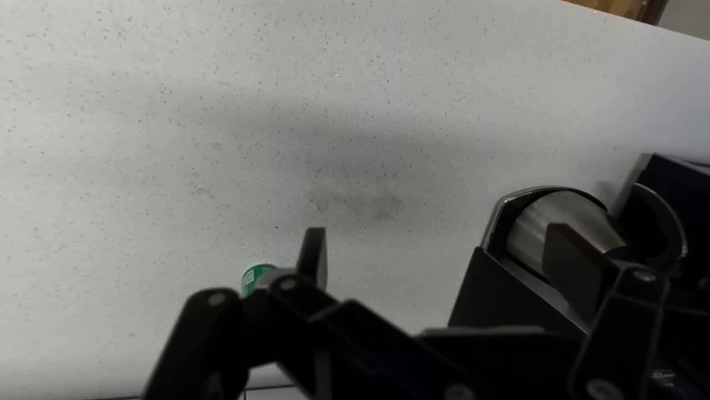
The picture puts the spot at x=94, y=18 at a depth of 39 cm.
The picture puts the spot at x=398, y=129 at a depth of 52 cm.
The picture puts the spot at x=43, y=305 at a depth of 49 cm.
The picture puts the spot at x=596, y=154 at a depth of 62 cm.
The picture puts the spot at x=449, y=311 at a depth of 68 cm.
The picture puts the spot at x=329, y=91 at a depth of 47 cm.
